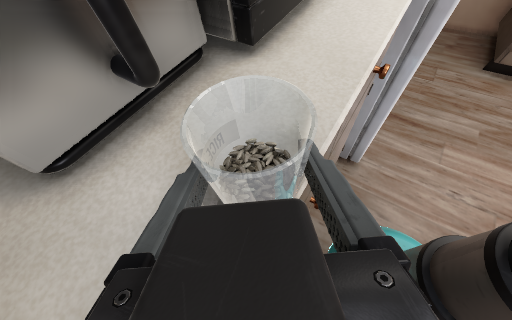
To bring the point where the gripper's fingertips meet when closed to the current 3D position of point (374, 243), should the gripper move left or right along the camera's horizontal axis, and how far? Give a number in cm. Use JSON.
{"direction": "right", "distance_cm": 4.1}

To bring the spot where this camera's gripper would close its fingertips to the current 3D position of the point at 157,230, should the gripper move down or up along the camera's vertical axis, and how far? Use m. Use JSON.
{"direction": "down", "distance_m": 0.035}

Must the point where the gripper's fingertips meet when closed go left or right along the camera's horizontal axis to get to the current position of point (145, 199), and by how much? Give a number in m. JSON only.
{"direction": "left", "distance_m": 0.102}

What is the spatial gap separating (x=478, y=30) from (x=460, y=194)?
1665 millimetres

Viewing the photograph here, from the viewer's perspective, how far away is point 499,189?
41.94 inches

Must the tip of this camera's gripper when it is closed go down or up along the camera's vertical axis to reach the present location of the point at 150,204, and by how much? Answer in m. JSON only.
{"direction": "down", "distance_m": 0.046}

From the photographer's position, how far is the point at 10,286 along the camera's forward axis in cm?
16.4

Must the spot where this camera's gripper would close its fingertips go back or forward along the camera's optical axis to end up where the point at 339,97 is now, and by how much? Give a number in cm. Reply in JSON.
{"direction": "forward", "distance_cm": 7.7}

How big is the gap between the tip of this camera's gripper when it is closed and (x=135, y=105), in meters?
0.17

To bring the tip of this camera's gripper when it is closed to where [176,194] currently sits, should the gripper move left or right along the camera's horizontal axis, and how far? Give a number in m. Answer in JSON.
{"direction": "left", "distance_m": 0.041}

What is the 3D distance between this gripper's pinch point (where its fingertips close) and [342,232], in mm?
99

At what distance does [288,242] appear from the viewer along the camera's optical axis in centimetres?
3.9

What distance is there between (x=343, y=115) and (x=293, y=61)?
11.1 centimetres

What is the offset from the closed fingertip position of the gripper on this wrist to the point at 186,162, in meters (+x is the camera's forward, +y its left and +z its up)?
(0.045, 0.070, -0.008)

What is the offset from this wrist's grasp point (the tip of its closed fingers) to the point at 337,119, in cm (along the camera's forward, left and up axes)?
(5.9, -8.9, 3.8)

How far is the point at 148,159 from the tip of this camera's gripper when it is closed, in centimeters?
12.2

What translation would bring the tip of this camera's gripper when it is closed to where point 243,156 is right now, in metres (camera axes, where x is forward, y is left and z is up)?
(0.001, 0.009, -0.003)

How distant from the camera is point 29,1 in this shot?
0.470ft

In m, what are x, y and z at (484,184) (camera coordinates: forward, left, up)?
(1.085, -1.180, -0.126)

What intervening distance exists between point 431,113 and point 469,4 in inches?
45.46
